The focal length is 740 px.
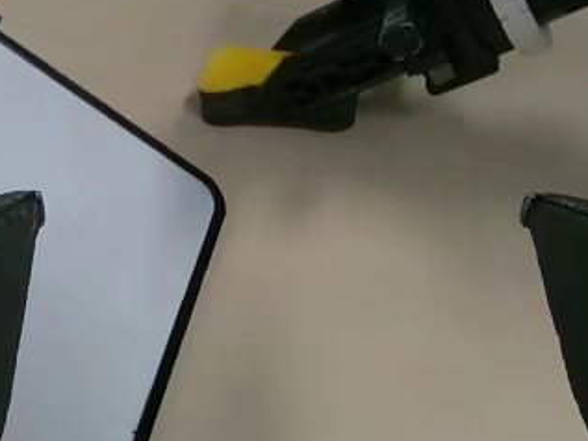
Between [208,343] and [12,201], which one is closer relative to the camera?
[12,201]

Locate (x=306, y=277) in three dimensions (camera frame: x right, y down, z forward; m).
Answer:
(0.004, 0.020, 0.263)

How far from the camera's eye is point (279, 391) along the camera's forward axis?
23.0 centimetres

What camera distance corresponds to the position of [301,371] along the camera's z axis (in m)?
0.236

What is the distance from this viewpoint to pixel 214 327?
0.805 feet

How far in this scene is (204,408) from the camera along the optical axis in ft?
0.734

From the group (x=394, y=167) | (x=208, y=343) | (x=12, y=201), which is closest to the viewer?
(x=12, y=201)

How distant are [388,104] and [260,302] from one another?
0.413 ft

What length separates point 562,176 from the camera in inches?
11.87

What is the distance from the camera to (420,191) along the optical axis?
294 mm

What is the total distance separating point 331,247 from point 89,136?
97 millimetres

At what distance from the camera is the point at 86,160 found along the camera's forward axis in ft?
0.820

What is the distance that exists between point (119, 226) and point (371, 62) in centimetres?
11.9

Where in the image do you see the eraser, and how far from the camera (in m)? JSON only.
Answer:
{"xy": [243, 71], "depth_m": 0.318}

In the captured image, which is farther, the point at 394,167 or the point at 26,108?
the point at 394,167

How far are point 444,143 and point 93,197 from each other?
0.151 meters

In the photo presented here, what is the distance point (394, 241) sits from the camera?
10.85 inches

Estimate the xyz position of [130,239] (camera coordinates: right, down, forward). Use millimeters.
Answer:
(-55, 6, 244)
